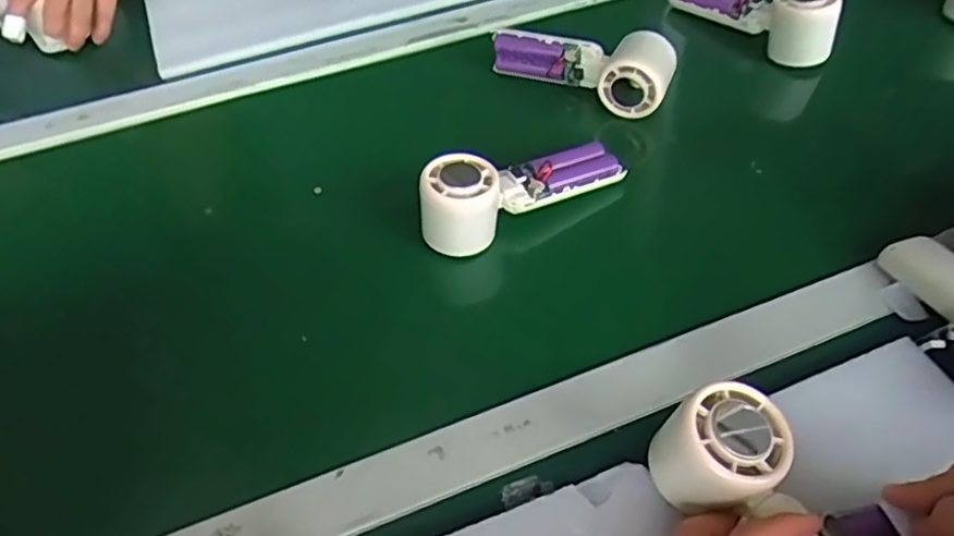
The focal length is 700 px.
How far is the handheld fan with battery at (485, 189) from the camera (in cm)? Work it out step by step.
Opposite edges: (418, 188), (628, 172)
Physical span: about 15.8 cm
Span in pixels = sqrt((628 - 418)^2 + (188 - 172)^2) = 211 px
Distance from the camera = focal length * physical span / span in pixels = 700 * 15.8 / 211 = 52.4 cm
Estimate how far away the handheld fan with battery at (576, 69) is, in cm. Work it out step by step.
Opposite edges: (492, 70), (675, 71)
Physical span: about 16.5 cm
Span in pixels = sqrt((675 - 492)^2 + (71 - 70)^2) = 183 px
Distance from the camera = focal length * physical span / span in pixels = 700 * 16.5 / 183 = 63.1 cm
